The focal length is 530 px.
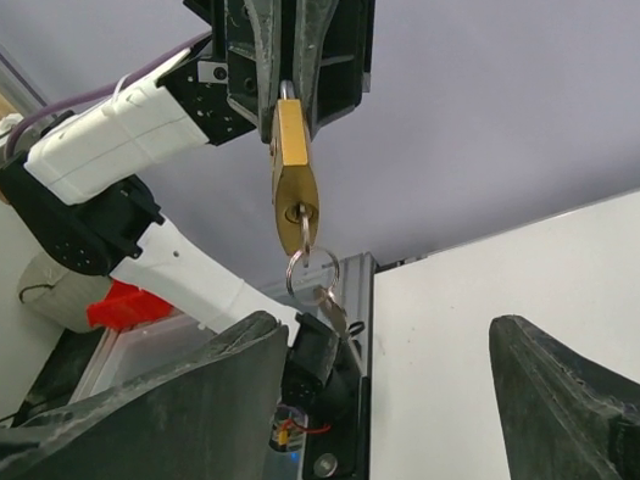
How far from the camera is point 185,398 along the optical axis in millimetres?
85

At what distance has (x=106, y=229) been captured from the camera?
1.633ft

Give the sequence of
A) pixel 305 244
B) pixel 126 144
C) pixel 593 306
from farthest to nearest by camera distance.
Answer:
1. pixel 593 306
2. pixel 126 144
3. pixel 305 244

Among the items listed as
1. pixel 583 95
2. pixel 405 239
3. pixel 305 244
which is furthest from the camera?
pixel 405 239

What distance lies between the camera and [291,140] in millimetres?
147

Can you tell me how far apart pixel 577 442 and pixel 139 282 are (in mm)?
506

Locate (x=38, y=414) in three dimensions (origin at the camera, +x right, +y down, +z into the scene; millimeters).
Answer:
(-1164, 734, 2347)

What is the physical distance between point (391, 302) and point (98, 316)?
600mm

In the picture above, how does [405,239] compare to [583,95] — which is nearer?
[583,95]

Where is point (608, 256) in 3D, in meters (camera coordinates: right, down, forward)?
(0.382, 0.021, 0.649)

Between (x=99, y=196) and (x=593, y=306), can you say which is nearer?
(x=99, y=196)

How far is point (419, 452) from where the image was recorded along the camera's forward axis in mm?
586

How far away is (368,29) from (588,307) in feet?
1.684

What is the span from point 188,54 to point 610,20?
0.535 meters

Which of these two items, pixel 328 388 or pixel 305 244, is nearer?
pixel 305 244

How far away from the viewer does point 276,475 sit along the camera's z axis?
2.178 ft

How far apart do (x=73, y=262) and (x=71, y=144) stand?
0.124m

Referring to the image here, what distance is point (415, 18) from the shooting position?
0.650 meters

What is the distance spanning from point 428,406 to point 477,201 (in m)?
0.346

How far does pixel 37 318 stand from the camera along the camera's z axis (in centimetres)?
263.4

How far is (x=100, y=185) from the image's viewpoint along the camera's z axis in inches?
18.24

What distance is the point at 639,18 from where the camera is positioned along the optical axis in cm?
61.4

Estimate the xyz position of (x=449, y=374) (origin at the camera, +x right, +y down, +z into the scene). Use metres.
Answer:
(0.164, 0.170, 0.643)
